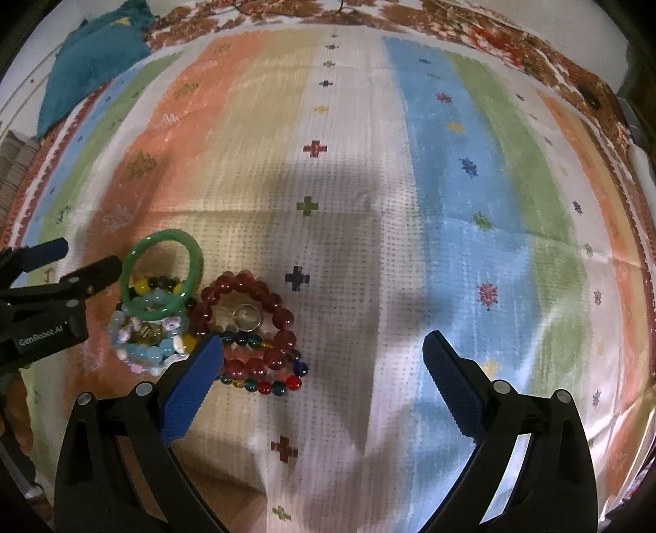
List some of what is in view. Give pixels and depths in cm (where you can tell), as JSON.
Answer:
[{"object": "multicoloured bead strand", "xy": [262, 386]}, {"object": "teal cloth", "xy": [90, 61]}, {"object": "striped mat", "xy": [451, 184], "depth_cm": 18.8}, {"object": "small silver ring", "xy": [248, 317]}, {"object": "dark red bead bracelet", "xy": [283, 315]}, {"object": "green bangle", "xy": [198, 262]}]

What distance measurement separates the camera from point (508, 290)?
16.1 centimetres

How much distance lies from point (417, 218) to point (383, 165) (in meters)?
0.054

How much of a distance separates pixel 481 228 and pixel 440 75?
0.256 m

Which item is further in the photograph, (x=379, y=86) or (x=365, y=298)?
(x=379, y=86)

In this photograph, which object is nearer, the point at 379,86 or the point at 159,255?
the point at 159,255

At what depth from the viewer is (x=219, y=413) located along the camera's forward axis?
5.36 inches

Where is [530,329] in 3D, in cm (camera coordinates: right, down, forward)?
(16.5, 5.0, 15.1)

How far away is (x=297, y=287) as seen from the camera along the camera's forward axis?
0.163m

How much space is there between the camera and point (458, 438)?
0.127 metres

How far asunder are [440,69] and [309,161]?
0.289 m

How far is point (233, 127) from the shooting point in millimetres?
213

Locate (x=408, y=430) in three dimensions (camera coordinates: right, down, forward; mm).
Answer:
(53, 105, 132)

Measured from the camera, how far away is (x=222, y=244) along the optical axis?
0.571 ft

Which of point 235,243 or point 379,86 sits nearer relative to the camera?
point 235,243

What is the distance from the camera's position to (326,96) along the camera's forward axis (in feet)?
0.737

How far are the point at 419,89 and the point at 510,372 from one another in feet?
1.019

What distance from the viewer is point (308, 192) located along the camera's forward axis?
0.186 meters
